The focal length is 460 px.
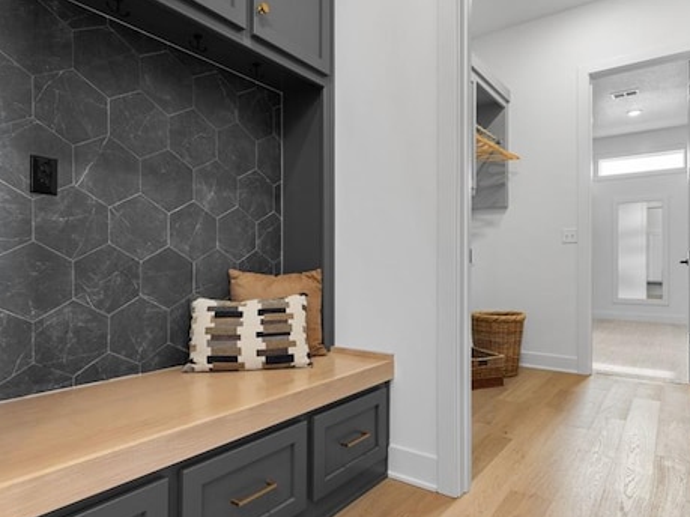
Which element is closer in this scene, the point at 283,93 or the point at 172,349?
the point at 172,349

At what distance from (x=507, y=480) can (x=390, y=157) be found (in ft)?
4.57

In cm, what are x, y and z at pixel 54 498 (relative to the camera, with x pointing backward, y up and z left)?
(-93, -47, 56)

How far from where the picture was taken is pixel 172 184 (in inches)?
73.8

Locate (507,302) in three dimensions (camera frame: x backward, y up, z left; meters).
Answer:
(-3.80, -0.37, -1.37)

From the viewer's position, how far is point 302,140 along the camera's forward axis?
7.22 ft

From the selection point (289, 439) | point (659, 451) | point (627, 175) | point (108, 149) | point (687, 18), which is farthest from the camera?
point (627, 175)

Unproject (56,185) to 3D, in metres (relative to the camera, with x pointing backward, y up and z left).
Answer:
(-1.55, 0.23, 0.92)

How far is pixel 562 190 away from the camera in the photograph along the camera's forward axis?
3.52 metres

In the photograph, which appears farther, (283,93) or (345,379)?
(283,93)

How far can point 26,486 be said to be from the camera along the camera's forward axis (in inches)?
35.1

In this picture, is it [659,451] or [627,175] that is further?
[627,175]

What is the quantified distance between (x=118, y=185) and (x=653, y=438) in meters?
2.63

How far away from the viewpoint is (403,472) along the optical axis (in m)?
1.83

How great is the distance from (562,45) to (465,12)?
2357mm

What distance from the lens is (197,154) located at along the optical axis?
6.46ft

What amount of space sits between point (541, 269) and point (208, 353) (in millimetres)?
2826

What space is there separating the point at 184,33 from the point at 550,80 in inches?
117

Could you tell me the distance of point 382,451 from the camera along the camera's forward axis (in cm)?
184

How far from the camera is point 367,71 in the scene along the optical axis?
1.99 meters

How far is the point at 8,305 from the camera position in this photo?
1.44m

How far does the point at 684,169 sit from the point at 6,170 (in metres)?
7.75

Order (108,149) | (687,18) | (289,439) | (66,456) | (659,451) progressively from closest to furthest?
(66,456)
(289,439)
(108,149)
(659,451)
(687,18)
